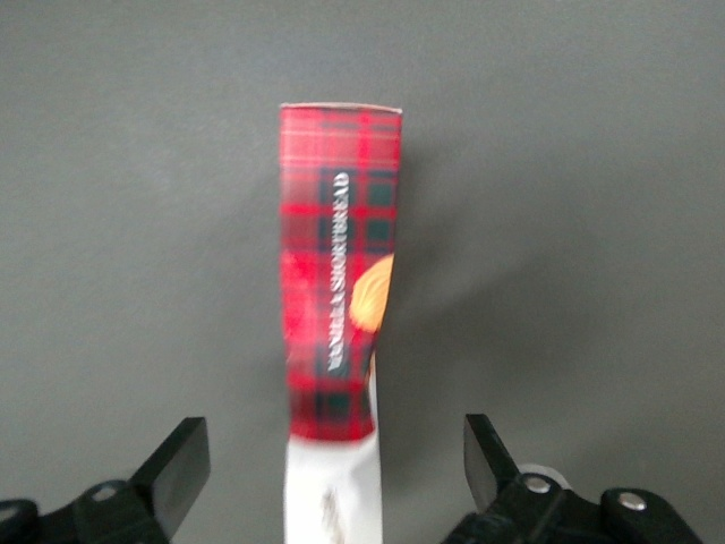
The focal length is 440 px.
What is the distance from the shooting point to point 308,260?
157mm

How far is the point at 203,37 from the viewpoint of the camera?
23.0 centimetres

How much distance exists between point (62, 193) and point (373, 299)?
0.644 feet

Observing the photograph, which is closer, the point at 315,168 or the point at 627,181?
the point at 315,168

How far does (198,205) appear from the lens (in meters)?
0.246

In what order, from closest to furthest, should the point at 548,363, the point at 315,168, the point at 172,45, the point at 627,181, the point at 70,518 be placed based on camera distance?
1. the point at 70,518
2. the point at 315,168
3. the point at 172,45
4. the point at 627,181
5. the point at 548,363

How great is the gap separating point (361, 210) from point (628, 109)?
191 mm

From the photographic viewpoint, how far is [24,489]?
0.274 metres

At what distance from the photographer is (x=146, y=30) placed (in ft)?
0.749

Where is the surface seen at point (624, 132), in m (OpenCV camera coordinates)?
(0.149, -0.084, 0.250)

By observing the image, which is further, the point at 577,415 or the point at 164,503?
the point at 577,415

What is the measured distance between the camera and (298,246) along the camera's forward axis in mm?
156

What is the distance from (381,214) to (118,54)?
181 mm

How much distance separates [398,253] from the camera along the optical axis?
25.7 cm

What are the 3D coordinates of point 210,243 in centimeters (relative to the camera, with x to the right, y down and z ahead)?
(-8.9, -2.0, 25.1)

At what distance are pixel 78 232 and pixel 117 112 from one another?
70 mm

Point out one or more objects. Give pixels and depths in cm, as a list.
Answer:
- red cookie box (340, 271): 15.7 cm

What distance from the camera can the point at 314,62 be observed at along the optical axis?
0.772 feet
